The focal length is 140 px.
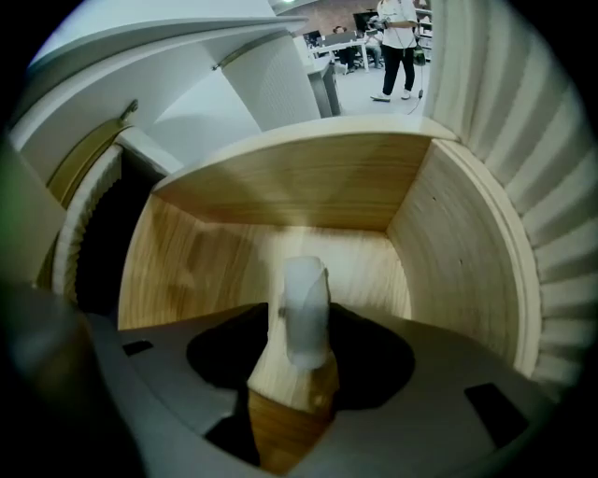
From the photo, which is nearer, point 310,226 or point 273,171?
point 273,171

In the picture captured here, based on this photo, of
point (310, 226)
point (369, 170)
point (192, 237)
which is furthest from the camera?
point (192, 237)

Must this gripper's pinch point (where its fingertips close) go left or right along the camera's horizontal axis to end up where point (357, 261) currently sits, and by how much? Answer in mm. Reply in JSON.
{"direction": "right", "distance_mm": 60}

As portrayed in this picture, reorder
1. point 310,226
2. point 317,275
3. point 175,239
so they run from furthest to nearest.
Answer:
point 175,239 > point 310,226 > point 317,275

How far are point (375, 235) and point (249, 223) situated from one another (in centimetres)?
14.5

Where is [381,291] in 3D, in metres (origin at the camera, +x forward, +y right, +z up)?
(0.106, 0.071, -0.046)

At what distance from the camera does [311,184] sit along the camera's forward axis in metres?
0.083

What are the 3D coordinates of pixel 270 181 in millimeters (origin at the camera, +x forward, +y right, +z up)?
(87, -18, 37)

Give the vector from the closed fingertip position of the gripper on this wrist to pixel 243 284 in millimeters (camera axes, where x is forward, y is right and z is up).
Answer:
(47, -56, -1)

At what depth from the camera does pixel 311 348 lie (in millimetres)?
84

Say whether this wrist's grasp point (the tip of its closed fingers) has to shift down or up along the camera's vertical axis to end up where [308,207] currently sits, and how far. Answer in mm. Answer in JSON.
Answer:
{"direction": "up", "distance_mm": 77}

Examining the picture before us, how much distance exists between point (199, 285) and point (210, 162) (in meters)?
0.175

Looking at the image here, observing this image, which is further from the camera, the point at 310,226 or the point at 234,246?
the point at 234,246

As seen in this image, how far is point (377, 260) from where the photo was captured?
0.114m

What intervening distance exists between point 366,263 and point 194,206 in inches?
7.98

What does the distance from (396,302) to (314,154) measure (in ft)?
0.413

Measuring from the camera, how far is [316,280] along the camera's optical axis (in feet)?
0.305

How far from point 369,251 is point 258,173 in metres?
0.110

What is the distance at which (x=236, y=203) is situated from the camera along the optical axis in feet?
0.416

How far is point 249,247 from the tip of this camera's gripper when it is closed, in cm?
9.0

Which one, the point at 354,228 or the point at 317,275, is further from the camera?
the point at 354,228

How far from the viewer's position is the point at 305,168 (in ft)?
0.233

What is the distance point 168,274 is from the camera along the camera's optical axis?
15.9 cm

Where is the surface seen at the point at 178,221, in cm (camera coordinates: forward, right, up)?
(17.1, -17.5, 2.4)

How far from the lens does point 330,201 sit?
0.096 m

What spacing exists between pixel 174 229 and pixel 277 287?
172 mm

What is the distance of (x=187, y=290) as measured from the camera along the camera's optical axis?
177 millimetres
